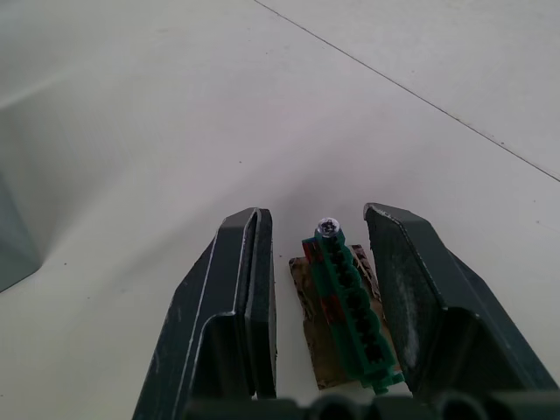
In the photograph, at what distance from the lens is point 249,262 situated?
68 millimetres

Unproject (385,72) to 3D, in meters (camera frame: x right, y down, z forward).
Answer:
(0.057, -0.073, 0.184)

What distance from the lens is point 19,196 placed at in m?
0.141

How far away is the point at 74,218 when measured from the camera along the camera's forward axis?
0.136 m

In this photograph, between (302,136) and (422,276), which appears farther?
(302,136)

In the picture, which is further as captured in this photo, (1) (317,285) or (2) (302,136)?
(2) (302,136)

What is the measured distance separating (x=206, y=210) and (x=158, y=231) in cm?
2.0

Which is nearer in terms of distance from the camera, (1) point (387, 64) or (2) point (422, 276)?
(2) point (422, 276)

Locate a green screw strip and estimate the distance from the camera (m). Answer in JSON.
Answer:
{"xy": [350, 289], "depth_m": 0.101}

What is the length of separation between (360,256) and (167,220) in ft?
0.247

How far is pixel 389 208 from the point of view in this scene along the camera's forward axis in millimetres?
95

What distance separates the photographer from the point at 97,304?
11.9 cm

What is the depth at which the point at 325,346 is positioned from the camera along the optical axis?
10.2cm

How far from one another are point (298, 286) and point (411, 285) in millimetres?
55

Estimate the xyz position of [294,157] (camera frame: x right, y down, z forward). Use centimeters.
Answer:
(0.7, -2.2, 15.1)

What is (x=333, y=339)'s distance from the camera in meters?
0.100

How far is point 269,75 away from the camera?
18.4 cm

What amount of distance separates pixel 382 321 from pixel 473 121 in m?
0.117
